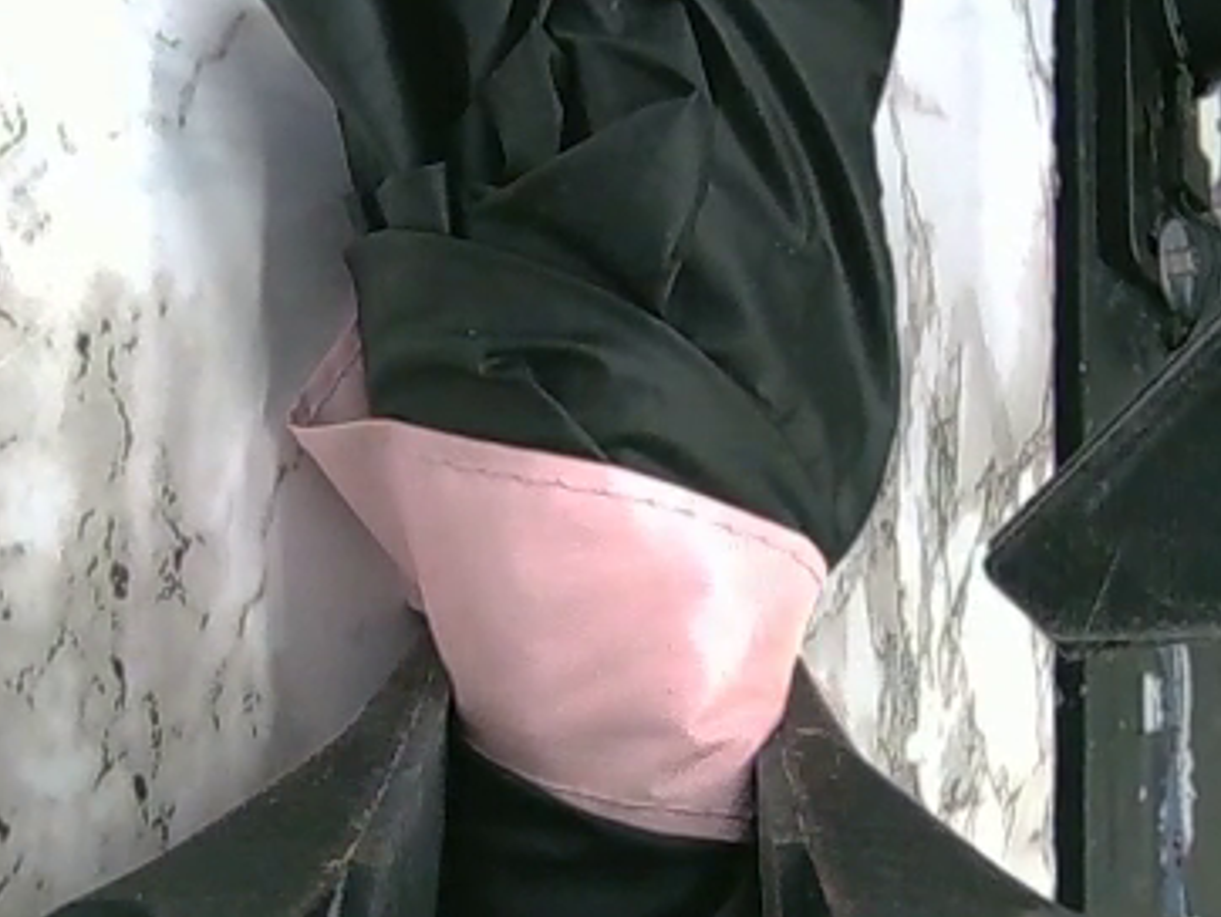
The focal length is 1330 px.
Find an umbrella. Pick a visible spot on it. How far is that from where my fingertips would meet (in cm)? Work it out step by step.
Where the fingertips would meet: at (613, 678), depth ≈ 14.9 cm
Umbrella: at (598, 25), depth ≈ 12.2 cm
Forward = object depth − fingertip depth = 12.2 − 14.9 = -2.7 cm
Right of the fingertips ≈ 0.0 cm
Down from the fingertips ≈ -6.4 cm
Straight-line distance = √(forward² + right² + down²) = √((-2.7)² + 0.0² + (-6.4)²) = 6.9 cm
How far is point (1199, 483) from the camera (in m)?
0.138
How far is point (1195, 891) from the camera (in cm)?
37.9
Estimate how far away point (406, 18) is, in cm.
12.5
